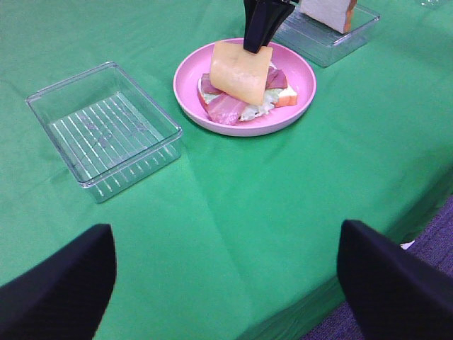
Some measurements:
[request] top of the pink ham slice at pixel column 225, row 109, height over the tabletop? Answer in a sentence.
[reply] It reaches 31 mm.
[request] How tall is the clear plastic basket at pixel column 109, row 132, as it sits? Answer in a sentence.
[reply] I'd say 48 mm.
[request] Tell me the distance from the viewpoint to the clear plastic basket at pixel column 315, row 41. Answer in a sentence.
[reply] The clear plastic basket at pixel column 315, row 41 sits about 570 mm away.
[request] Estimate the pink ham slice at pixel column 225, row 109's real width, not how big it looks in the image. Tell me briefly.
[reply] Roughly 47 mm.
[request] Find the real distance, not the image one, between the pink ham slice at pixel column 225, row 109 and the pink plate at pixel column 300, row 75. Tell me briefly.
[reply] Roughly 142 mm.
